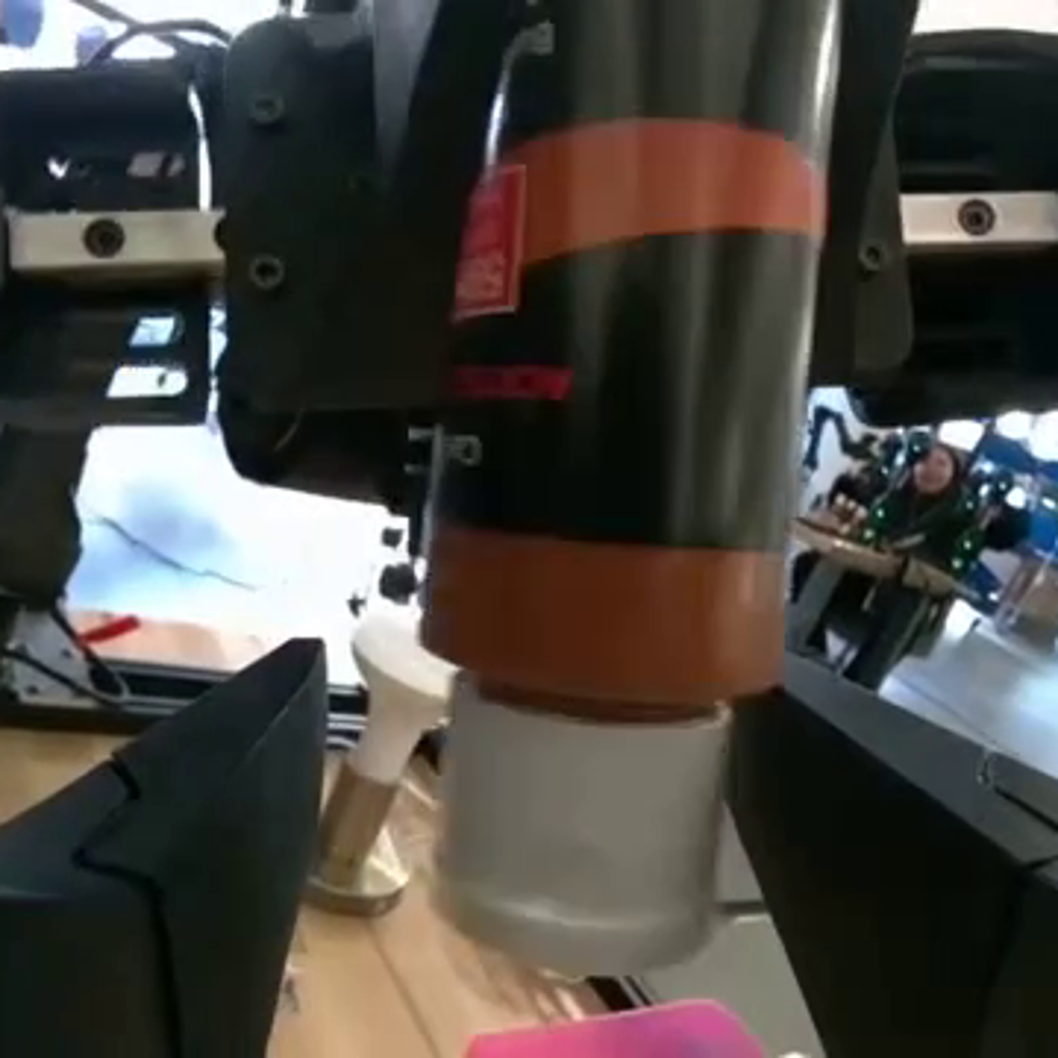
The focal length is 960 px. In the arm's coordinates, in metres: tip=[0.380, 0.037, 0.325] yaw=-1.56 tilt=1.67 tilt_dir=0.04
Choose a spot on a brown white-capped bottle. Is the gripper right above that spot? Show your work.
Brown white-capped bottle: at (618, 445)
Where the gripper would land: below the image
Error right in the image ≈ -0.008 m
Error up in the image ≈ -0.029 m (measured in the arm's xy plane; from this camera angle, the point appears above the landing spot)
Image right, in the arm's axes = (cos(yaw), sin(yaw)) = (cos(-1.56), sin(-1.56)) = (0.011, -1.000)
Image up, in the arm's axes = (-sin(yaw), cos(yaw)) = (1.000, 0.011)
Move = error right × image right + error up × image up = -0.008 × (0.011, -1.000) + (-0.029) × (1.000, 0.011) = (-0.029, 0.008) m
Target = tip + move = (0.380, 0.037) + (-0.029, 0.008) = (0.351, 0.045) m
Distance to move = √((-0.029)² + 0.008²) = 0.030 m
Lined up (within 0.02 m)? 0.030 ≥ 0.02, so no
